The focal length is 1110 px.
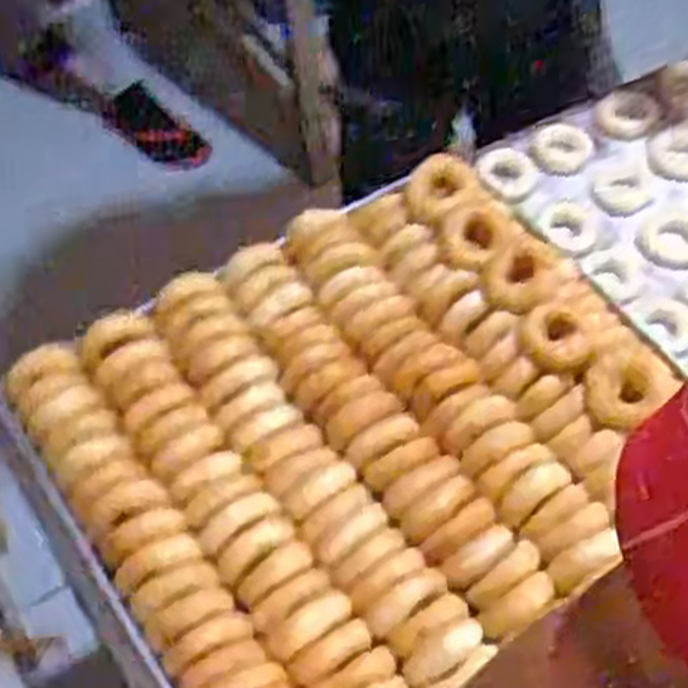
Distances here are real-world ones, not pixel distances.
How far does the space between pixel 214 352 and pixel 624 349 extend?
36.4 cm

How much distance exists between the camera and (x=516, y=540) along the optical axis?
872mm

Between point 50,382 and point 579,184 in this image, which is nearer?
point 50,382

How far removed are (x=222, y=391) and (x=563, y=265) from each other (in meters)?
0.332

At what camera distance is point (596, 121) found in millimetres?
1221

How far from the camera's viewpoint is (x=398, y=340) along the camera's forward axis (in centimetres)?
100.1

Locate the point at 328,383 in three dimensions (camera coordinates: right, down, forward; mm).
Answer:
(-13, 35, 976)

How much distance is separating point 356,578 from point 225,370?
23.2 centimetres

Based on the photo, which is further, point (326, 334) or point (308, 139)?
point (308, 139)

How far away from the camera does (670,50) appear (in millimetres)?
2239

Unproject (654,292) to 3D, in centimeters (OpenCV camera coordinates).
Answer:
(31.1, -5.2, 108.7)

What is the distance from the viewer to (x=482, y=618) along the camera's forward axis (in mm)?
832

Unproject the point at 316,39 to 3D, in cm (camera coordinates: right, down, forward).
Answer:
(-3.1, -35.4, 130.7)

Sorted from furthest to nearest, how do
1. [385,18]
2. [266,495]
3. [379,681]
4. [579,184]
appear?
[385,18] → [579,184] → [266,495] → [379,681]

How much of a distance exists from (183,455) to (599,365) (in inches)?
14.33

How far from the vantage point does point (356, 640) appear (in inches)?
32.72

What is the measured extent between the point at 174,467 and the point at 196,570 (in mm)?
98

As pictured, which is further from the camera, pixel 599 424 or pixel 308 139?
pixel 308 139

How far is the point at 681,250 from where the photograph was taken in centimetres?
111.2

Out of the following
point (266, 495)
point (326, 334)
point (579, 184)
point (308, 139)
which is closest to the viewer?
point (266, 495)

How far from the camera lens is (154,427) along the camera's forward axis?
3.143 ft

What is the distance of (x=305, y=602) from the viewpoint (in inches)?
33.76

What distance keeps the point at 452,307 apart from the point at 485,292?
0.111ft
